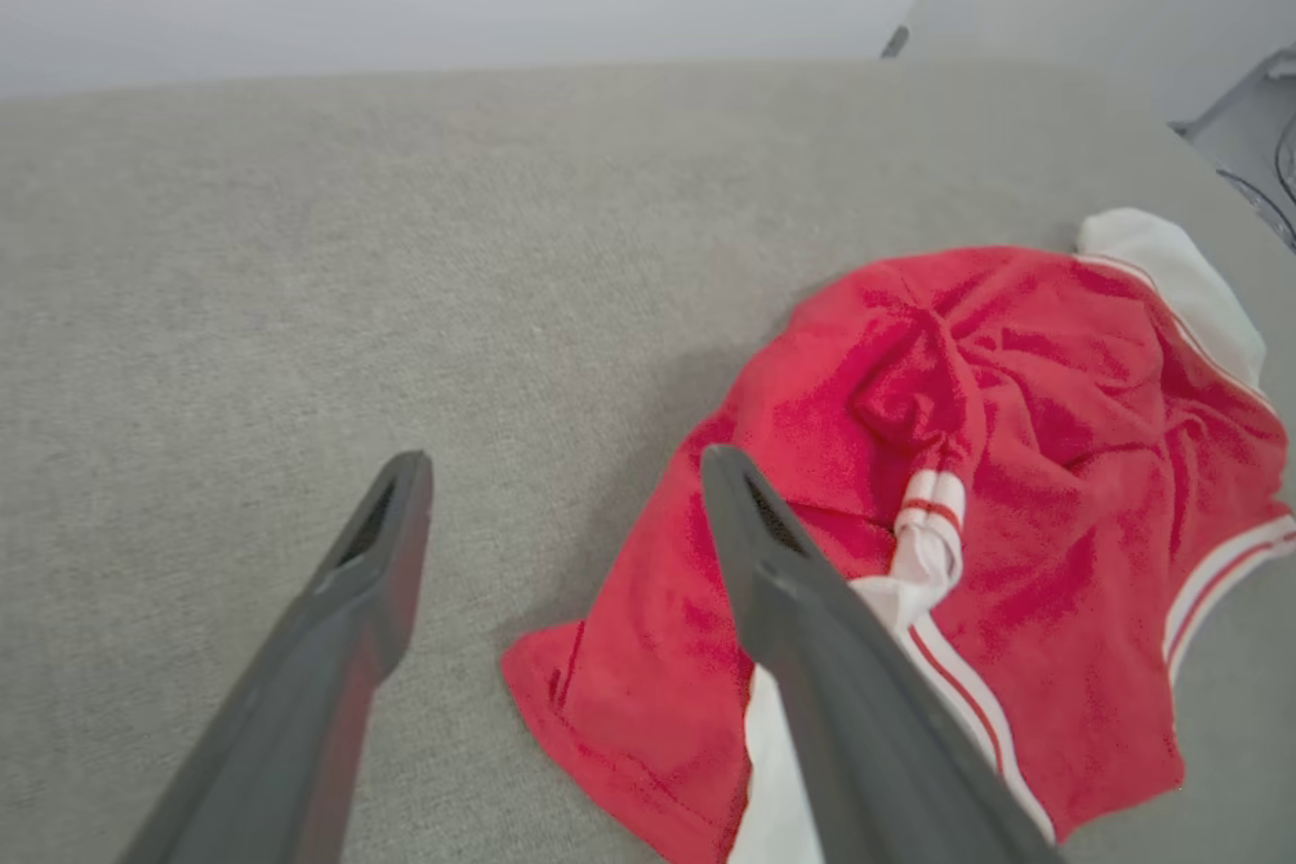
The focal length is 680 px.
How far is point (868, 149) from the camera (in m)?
0.411
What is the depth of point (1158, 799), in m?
0.257
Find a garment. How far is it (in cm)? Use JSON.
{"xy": [1001, 418], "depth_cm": 24.9}
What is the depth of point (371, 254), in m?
0.295
